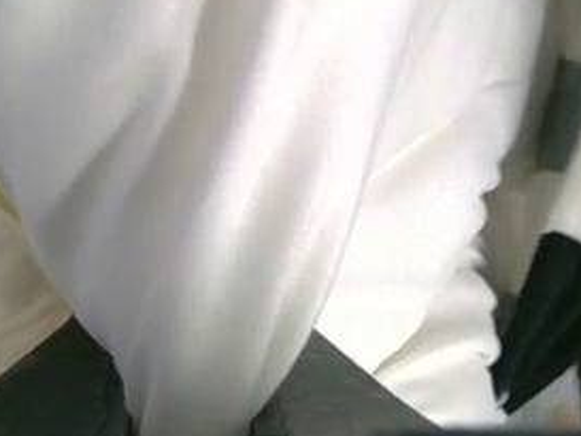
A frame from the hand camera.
Find the distance between point <28, 141> and the camera. No need to be exact. Answer: 100 mm.
From the viewpoint of this shot, is point <228, 105> under 48 mm away? Answer: No.
I want to know how far point <118, 411> is from the camera. No need to be exact. Answer: 82 mm.
